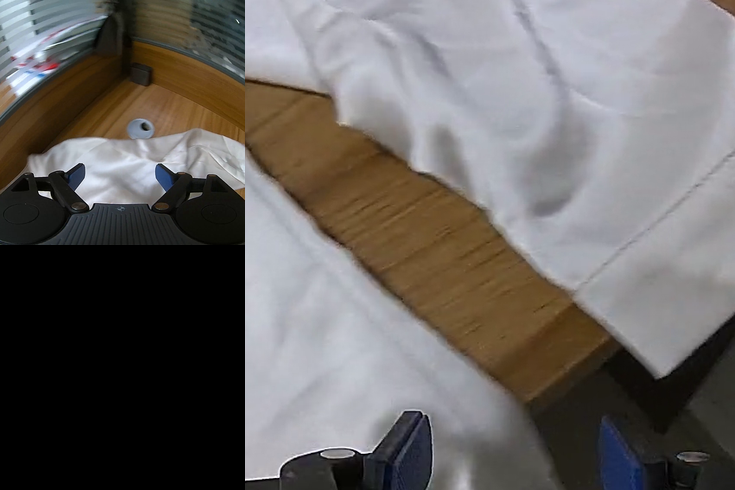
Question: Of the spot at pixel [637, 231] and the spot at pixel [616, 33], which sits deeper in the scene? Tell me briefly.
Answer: The spot at pixel [616, 33] is the more distant one.

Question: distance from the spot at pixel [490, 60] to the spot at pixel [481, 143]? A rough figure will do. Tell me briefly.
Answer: Somewhere around 4 centimetres.

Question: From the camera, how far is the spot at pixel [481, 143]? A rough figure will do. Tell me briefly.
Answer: Somewhere near 20 centimetres.

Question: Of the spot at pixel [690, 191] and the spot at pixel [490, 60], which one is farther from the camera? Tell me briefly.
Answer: The spot at pixel [490, 60] is farther.

